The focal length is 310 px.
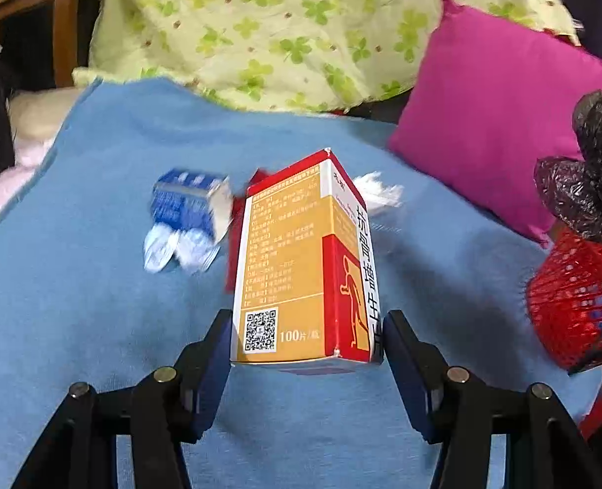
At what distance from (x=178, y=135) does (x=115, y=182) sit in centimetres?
16.5

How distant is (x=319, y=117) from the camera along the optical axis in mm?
720

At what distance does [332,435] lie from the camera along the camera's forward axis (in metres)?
0.186

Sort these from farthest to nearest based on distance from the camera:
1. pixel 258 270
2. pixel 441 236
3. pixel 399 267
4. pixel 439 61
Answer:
1. pixel 439 61
2. pixel 441 236
3. pixel 399 267
4. pixel 258 270

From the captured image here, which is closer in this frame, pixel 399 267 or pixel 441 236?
pixel 399 267

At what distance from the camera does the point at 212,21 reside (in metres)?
0.691

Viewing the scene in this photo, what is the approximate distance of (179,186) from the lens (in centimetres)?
31.0

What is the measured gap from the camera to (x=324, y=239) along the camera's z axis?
10.4cm

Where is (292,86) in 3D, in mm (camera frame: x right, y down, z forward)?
(-26, -448, 780)

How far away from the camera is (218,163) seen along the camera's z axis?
448 millimetres

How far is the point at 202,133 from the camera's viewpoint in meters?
0.516

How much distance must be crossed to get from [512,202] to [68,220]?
2.176 ft

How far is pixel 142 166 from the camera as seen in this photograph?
423mm

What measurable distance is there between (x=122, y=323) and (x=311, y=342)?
218mm

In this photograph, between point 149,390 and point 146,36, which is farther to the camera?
point 146,36

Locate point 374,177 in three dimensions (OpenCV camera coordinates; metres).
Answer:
(0.098, -0.089, 0.390)

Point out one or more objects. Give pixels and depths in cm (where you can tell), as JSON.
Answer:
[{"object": "white tissue wad", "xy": [378, 193], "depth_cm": 36.9}, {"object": "orange-and-red carton", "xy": [306, 260], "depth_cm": 10.4}, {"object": "blue box", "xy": [190, 206], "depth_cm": 30.9}, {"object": "blue blanket", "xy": [61, 319], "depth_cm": 21.3}, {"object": "red mesh basket", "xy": [595, 305]}]

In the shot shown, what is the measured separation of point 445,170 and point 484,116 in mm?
126
